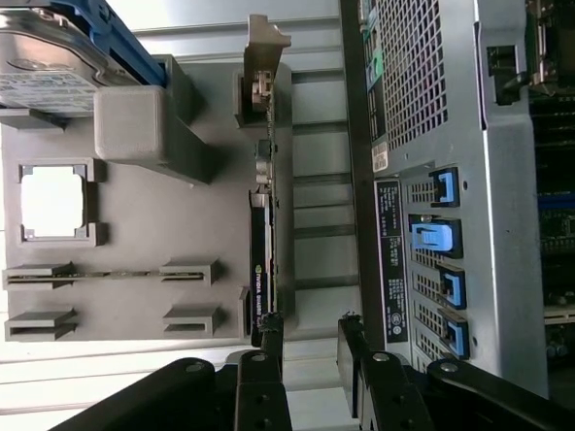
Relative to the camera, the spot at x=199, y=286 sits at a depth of 29 cm.
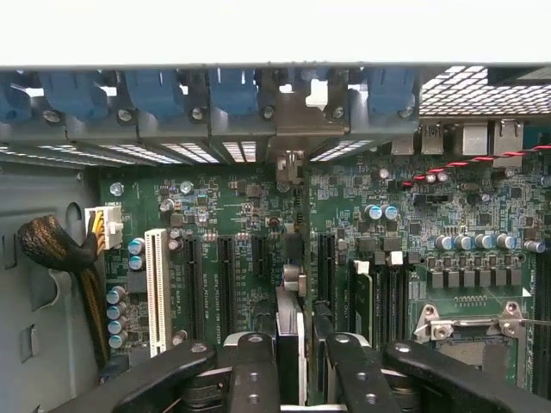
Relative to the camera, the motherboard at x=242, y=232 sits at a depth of 21 cm.
